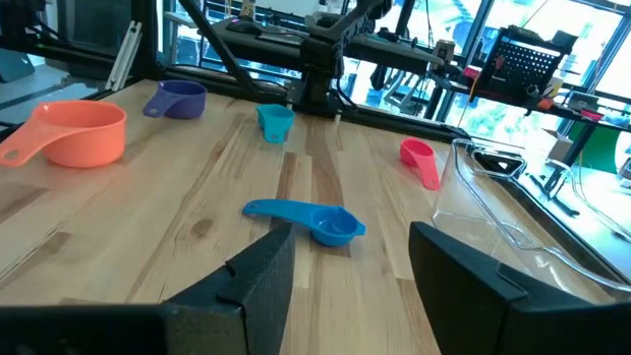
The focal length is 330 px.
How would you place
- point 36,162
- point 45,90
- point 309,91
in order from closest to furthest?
1. point 36,162
2. point 309,91
3. point 45,90

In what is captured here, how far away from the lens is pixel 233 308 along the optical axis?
0.185 ft

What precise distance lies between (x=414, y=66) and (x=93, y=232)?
1259 millimetres

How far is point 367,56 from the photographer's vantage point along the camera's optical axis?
122.6cm

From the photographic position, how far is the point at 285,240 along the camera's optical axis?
0.090 m

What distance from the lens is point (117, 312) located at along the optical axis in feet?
0.116

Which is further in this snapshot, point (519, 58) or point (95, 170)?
point (519, 58)

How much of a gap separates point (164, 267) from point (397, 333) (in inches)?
7.96

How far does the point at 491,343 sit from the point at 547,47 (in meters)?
2.483

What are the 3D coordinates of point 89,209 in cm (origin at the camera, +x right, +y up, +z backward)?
(-21.7, -3.0, -32.0)

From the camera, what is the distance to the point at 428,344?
26.7 centimetres

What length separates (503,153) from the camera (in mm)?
665

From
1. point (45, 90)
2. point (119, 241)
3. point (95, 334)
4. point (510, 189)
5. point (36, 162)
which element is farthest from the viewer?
point (45, 90)

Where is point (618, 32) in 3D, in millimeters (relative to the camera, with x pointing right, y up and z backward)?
(2739, 1317, -2888)

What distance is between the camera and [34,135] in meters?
0.323

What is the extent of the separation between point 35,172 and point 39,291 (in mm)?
173

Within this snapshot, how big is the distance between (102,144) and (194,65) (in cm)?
46.0

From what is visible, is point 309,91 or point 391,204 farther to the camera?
point 309,91

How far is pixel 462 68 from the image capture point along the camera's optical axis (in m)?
2.518

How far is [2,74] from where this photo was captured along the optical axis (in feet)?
8.189

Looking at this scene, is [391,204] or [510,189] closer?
[391,204]

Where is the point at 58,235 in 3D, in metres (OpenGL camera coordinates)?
(-0.219, -0.050, -0.285)

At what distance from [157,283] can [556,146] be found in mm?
3258
